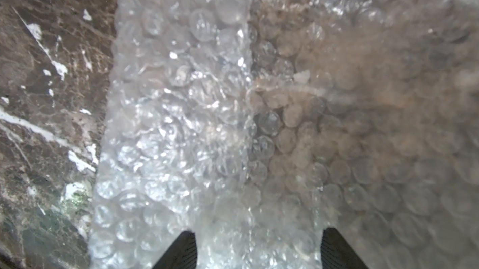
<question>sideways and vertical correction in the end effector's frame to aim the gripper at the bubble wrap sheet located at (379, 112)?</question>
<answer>right: 5.0 cm, up: 4.6 cm</answer>
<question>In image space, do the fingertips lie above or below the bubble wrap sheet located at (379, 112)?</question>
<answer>below</answer>
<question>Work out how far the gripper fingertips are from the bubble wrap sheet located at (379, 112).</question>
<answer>approximately 7.1 cm</answer>
